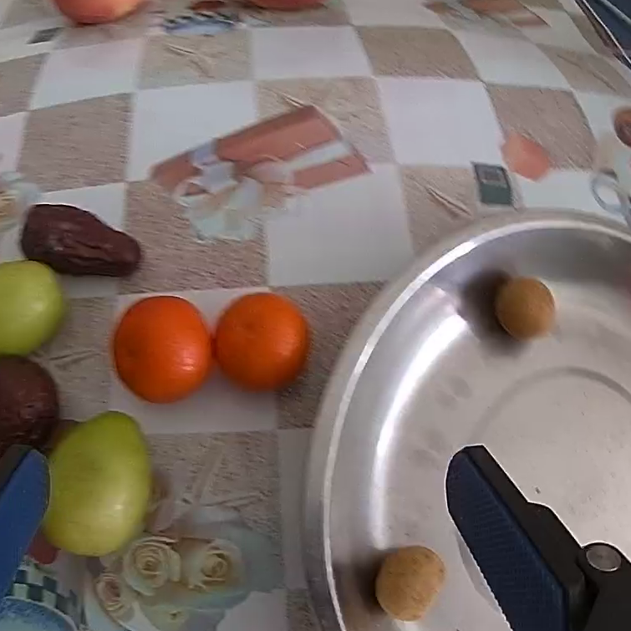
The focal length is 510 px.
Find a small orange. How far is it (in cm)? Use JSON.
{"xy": [262, 335], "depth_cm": 17.8}
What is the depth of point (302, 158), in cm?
24.2
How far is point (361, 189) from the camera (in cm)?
23.4
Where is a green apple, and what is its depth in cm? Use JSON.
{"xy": [100, 467], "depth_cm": 16.0}
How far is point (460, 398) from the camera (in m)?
0.192
